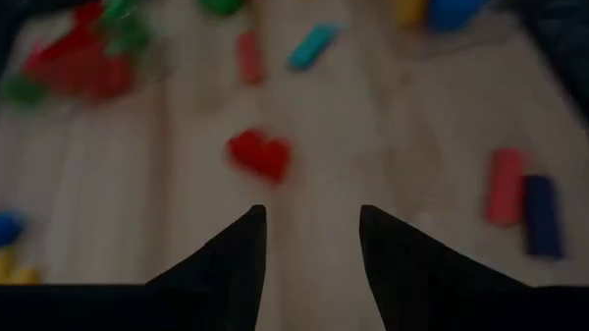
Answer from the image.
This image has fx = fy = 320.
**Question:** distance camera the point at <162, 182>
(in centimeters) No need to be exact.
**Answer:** 36 centimeters from the camera.

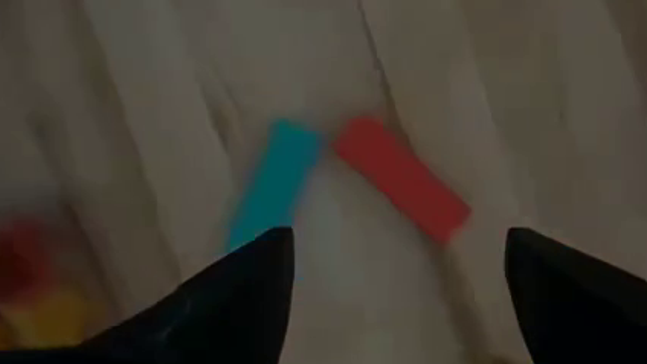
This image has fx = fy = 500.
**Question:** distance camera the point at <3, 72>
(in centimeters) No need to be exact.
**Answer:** 27 centimeters from the camera.

